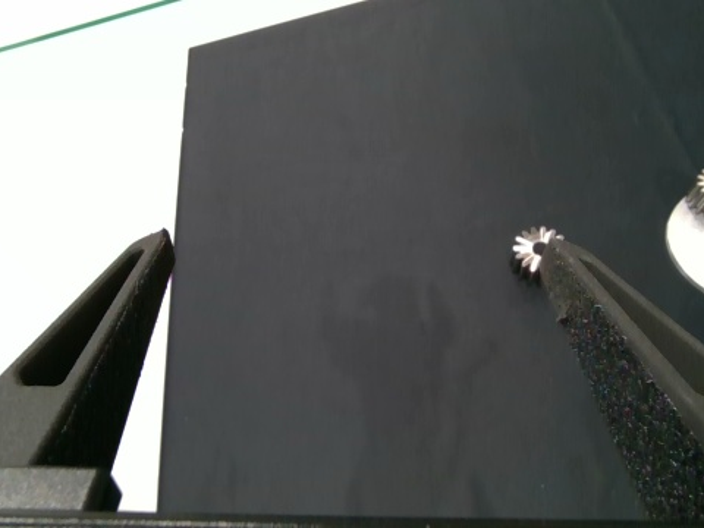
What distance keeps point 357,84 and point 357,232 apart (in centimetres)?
23.8

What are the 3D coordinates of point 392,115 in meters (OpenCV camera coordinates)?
(0.051, -0.194, 0.624)

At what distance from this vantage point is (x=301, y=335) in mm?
504

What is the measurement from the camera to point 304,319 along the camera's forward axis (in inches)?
20.17

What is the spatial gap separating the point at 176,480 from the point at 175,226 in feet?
1.00

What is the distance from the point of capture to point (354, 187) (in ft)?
1.91

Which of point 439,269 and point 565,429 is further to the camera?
point 439,269

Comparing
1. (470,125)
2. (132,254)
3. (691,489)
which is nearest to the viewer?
(691,489)

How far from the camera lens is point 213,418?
0.48 metres

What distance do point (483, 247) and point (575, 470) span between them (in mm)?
224

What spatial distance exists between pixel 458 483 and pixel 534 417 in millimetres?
90

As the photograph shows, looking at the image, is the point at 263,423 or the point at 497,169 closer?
the point at 263,423

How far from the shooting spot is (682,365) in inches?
3.61

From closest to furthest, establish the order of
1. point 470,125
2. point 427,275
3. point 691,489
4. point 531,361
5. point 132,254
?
1. point 691,489
2. point 132,254
3. point 531,361
4. point 427,275
5. point 470,125

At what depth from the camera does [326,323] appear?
506mm

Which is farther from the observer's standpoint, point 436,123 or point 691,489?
point 436,123

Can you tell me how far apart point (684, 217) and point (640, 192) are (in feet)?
0.16

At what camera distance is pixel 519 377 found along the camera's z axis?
1.478ft

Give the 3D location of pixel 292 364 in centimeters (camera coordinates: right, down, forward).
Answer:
(-6.2, 10.4, 49.1)

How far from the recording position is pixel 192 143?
66.4 centimetres

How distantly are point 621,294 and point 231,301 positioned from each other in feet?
1.56

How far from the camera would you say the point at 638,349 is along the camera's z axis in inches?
3.55

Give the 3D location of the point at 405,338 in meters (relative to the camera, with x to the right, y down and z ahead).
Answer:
(0.053, 0.075, 0.485)
